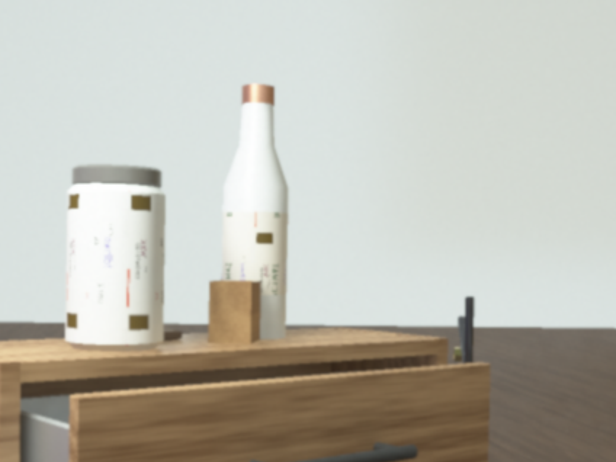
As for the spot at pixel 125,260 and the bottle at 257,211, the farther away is the bottle at 257,211.
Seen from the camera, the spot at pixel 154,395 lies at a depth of 26.5 inches.
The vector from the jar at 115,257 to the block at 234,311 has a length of 5.3 inches.
